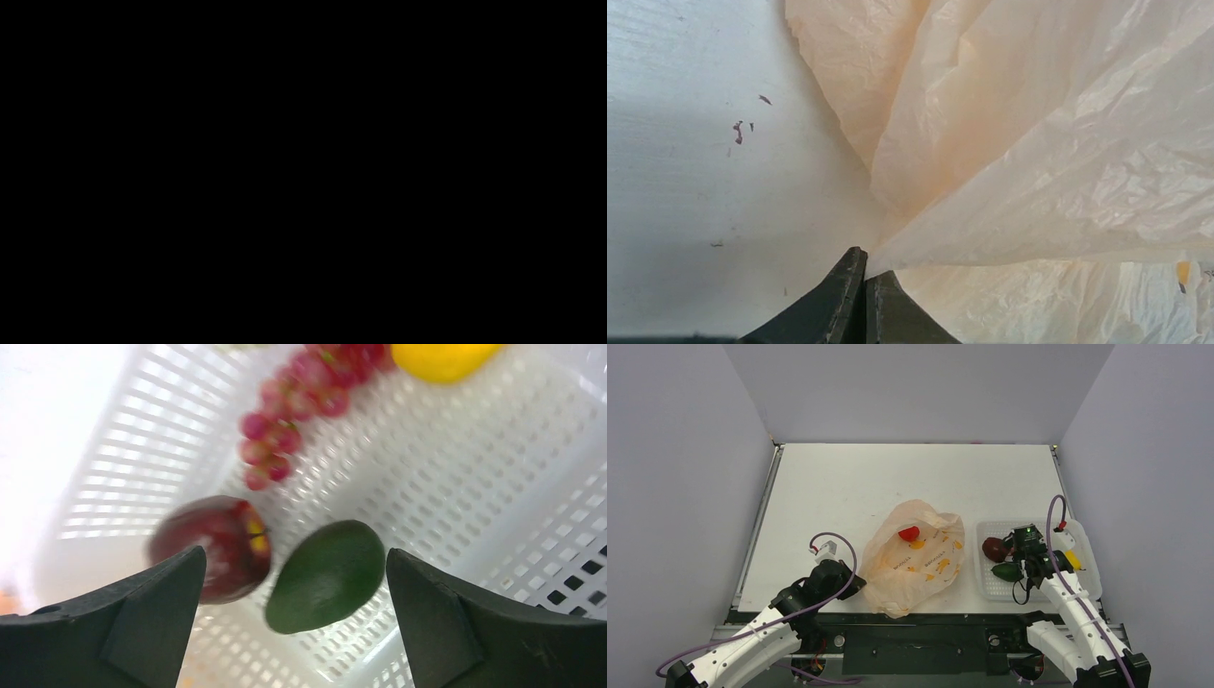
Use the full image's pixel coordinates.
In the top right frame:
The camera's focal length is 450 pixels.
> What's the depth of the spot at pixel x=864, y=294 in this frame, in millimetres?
The spot at pixel x=864, y=294 sits about 106 mm away.
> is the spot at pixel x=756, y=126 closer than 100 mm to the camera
no
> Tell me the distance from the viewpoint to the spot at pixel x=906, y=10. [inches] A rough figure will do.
Roughly 7 in from the viewpoint.
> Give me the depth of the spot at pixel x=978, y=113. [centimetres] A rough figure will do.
17 cm, roughly.
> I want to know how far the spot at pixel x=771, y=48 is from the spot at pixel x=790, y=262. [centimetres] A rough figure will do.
9 cm
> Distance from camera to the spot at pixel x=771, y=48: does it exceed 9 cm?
yes
